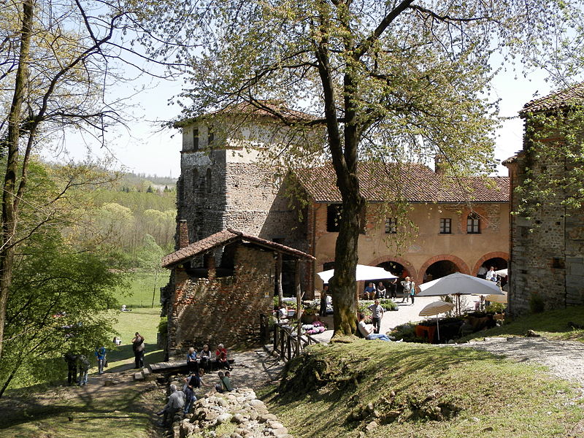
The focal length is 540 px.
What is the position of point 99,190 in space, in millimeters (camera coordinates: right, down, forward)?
(-4687, -685, 13156)

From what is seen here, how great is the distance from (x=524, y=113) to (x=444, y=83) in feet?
14.8

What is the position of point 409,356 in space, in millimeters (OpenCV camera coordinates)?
(2245, 2620, 10281)

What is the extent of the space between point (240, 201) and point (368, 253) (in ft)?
23.8

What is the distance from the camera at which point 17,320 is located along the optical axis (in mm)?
12305

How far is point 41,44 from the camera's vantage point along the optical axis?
7.17 metres

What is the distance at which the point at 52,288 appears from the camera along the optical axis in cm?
1284

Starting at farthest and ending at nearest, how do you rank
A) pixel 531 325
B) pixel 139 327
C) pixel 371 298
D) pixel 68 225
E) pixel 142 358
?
pixel 139 327 > pixel 371 298 > pixel 142 358 > pixel 531 325 > pixel 68 225

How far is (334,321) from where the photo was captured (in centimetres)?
1305

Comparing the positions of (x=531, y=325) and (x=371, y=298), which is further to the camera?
(x=371, y=298)

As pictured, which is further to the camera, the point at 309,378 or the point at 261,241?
the point at 261,241

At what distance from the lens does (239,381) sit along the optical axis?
14.5 metres

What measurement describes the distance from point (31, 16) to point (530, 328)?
42.5 feet

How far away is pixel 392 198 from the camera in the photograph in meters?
15.3

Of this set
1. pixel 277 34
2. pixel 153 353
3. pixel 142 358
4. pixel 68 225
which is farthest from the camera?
pixel 153 353

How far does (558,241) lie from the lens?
52.7ft

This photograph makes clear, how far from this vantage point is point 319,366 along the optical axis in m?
11.4

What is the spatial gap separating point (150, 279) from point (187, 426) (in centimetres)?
3448

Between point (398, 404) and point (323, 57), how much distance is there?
7794 millimetres

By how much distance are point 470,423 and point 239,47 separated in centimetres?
913

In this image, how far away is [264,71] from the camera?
12.7 meters

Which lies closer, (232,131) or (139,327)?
(232,131)

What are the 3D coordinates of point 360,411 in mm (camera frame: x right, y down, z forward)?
(1122, 3162, 8875)
